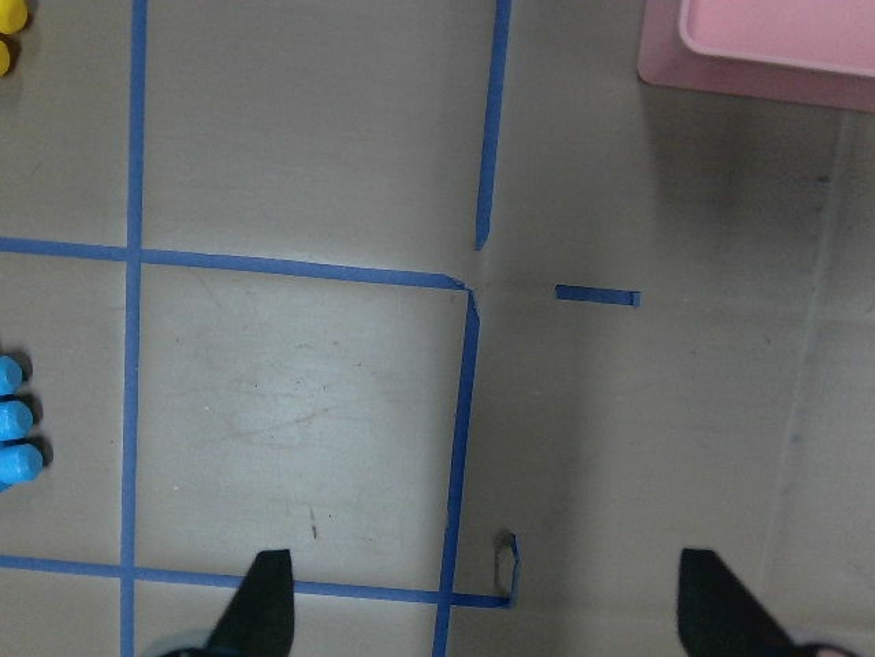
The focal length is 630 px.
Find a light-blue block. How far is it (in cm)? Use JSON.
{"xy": [17, 418], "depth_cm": 43.5}
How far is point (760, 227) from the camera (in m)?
0.441
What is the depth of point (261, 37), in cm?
42.2
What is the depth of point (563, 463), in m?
0.466
